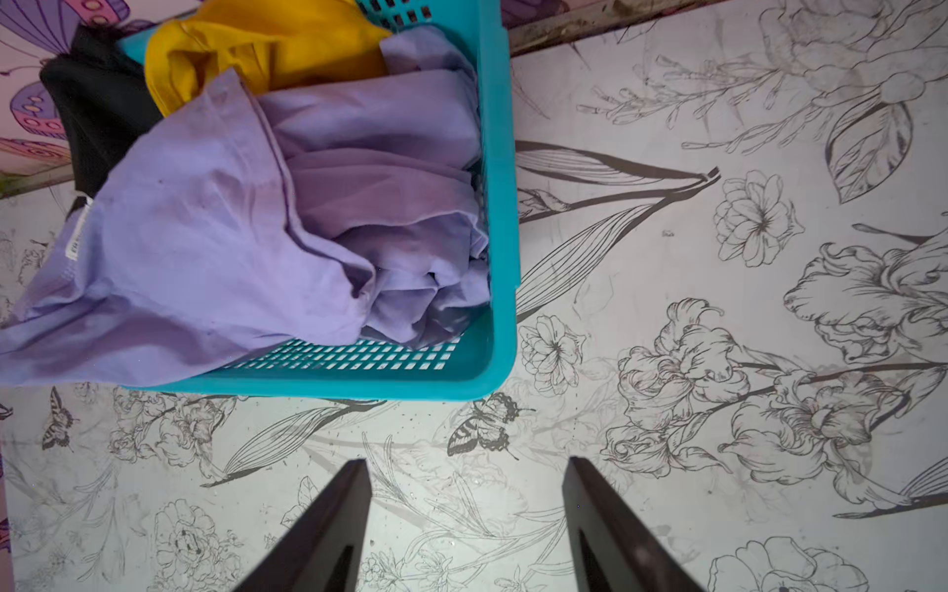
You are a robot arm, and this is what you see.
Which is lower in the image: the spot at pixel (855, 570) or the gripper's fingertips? the spot at pixel (855, 570)
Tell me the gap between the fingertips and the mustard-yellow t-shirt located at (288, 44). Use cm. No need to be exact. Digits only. 26
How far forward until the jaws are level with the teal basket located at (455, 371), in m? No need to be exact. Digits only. 0.10
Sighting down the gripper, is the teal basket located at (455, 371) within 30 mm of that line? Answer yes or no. no
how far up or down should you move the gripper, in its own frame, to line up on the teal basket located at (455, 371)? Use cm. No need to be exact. 5 down
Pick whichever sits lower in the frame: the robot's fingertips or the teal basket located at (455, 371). the robot's fingertips
